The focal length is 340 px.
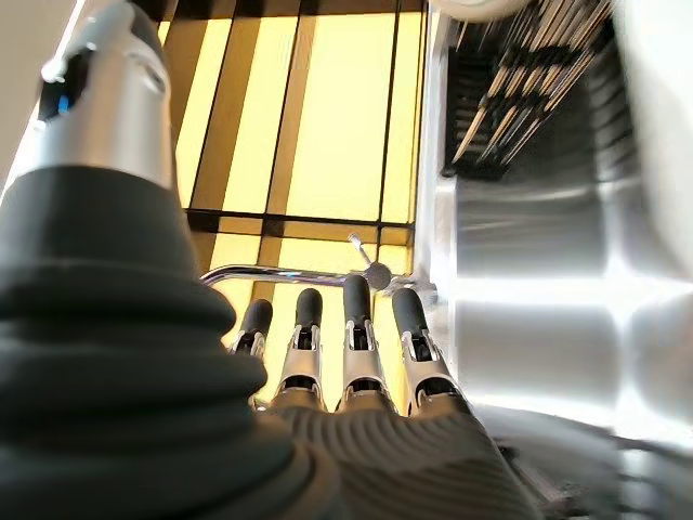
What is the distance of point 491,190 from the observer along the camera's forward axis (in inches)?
19.39

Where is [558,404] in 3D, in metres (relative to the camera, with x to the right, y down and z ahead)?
(0.295, 0.206, 0.433)

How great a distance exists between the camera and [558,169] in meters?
0.475

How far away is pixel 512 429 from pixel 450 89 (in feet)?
1.565

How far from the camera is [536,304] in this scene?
45.6 centimetres

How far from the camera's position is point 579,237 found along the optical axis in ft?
1.498

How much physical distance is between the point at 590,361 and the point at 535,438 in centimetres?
11.9

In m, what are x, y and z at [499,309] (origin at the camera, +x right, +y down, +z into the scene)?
(0.240, 0.093, 0.467)

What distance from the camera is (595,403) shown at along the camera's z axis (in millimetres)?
424

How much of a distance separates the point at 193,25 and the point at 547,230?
2.881 ft

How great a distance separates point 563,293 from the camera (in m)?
0.451

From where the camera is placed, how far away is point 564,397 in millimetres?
433

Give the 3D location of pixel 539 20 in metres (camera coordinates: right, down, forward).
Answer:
(0.236, -0.242, 0.376)

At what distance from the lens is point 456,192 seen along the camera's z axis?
50.4 cm

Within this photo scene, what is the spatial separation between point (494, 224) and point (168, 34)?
0.851 metres

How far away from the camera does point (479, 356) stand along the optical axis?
1.527ft

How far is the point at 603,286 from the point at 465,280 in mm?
163

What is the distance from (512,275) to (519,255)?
30mm
